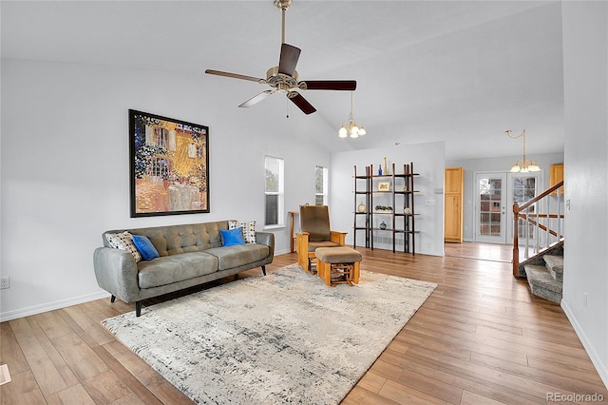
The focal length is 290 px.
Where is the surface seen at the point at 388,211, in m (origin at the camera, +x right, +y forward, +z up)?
(1.95, 6.66, -0.21)

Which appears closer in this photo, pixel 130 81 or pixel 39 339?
pixel 39 339

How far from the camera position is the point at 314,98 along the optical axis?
617 cm

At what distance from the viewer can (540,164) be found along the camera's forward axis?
746cm

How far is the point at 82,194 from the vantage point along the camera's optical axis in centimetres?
332

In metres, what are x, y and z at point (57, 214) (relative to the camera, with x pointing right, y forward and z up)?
(-2.69, 3.14, -0.13)

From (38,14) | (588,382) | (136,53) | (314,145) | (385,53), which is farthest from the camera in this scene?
(314,145)

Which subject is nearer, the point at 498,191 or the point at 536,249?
the point at 536,249

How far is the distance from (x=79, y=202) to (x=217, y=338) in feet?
7.68

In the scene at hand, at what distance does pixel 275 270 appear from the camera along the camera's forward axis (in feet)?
15.5

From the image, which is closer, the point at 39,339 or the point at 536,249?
the point at 39,339

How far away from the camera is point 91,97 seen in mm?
3371

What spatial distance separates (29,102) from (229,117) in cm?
258

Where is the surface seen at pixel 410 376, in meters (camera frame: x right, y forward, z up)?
(0.72, 1.94, -1.17)

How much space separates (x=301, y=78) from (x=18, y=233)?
418 centimetres

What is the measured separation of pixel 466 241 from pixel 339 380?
8.09 metres

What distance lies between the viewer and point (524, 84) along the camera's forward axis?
4.62 meters

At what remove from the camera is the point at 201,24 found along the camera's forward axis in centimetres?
281

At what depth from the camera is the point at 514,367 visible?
2.03 m

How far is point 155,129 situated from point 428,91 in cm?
460

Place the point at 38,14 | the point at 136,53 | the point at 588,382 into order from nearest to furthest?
the point at 588,382
the point at 38,14
the point at 136,53

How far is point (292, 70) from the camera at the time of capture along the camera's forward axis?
2404 millimetres

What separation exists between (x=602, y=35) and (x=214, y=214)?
4.68 m
